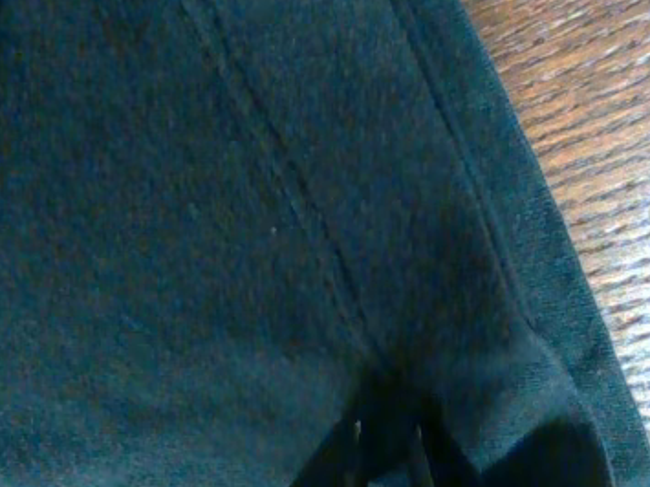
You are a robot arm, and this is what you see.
When you look at this photo, can you tell me which of the two, the spot at pixel (178,136) or the spot at pixel (28,372), is positioned farther away from the camera that took it?
Answer: the spot at pixel (28,372)
How far away from the viewer does the spot at pixel (535,354) sit? Round it. Spell it out.
Answer: eight centimetres
How far away from the viewer does the spot at pixel (423,398) sit? Round it. Spell it out.
Answer: nine centimetres
Compute the depth of the spot at pixel (182,138) in camera coordinates. Round it. Spell it out.
Answer: nine centimetres
What distance is there between the spot at pixel (28,372) and the spot at pixel (346,383)? Round it. Spell it out.
Answer: six centimetres
